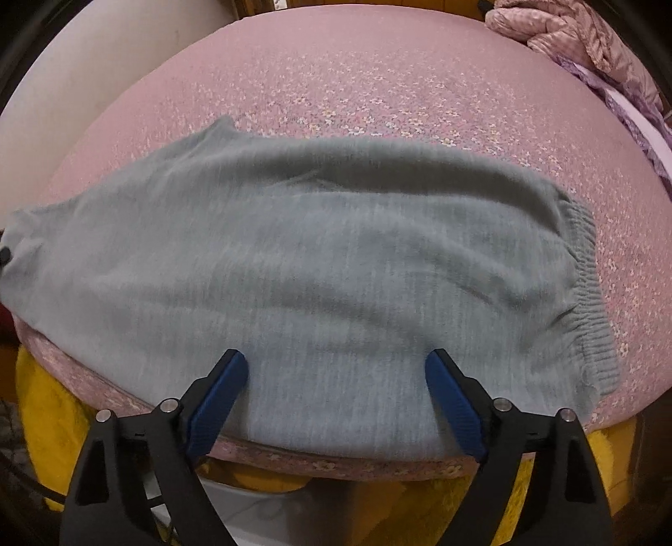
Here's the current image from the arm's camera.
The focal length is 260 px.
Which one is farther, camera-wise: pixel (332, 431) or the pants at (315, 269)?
pants at (315, 269)
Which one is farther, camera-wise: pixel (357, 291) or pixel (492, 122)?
pixel (492, 122)
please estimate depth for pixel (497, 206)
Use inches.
4.6
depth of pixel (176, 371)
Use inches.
4.5
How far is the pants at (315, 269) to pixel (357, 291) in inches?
0.9
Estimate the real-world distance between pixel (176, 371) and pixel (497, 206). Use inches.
7.6
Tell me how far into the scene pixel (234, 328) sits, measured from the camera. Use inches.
4.6
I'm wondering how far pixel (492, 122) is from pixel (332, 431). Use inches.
11.0
